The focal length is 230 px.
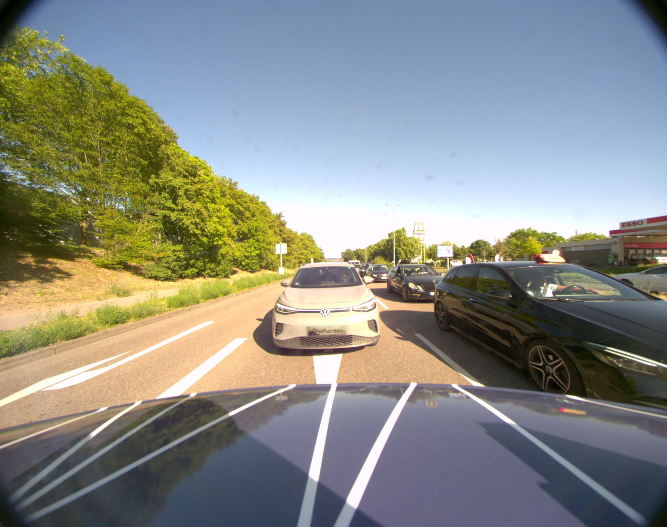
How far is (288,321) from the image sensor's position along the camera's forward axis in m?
4.01

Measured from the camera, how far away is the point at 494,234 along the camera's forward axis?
38613 mm

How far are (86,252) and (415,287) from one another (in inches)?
750

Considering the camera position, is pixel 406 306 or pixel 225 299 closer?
pixel 406 306

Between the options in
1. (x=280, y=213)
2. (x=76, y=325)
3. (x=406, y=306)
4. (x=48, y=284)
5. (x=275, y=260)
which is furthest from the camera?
(x=280, y=213)

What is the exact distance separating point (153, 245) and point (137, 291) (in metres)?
3.52

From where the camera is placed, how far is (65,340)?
4.73 metres

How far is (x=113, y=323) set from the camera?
592 centimetres

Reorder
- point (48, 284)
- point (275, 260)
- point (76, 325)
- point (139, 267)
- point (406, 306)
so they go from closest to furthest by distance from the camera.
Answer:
point (76, 325), point (406, 306), point (48, 284), point (139, 267), point (275, 260)

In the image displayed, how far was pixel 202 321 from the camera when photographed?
760cm

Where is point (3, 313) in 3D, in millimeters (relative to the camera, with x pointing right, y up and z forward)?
(-9944, -1419, 7041)

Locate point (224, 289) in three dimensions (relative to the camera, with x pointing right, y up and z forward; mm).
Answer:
(-5546, -1182, 11719)

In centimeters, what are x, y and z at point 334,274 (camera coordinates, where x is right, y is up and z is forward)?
(0, -19, 525)

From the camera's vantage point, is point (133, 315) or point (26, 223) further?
point (26, 223)

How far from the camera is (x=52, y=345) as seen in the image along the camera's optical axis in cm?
465

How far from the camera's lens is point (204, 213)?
14.8m

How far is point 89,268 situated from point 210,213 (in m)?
7.28

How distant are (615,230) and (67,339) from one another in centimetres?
5594

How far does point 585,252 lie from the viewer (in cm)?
3926

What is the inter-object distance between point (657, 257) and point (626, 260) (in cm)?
444

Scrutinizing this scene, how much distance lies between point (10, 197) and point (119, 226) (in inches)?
204

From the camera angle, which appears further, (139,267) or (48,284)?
(139,267)

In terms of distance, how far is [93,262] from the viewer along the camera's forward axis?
498 inches
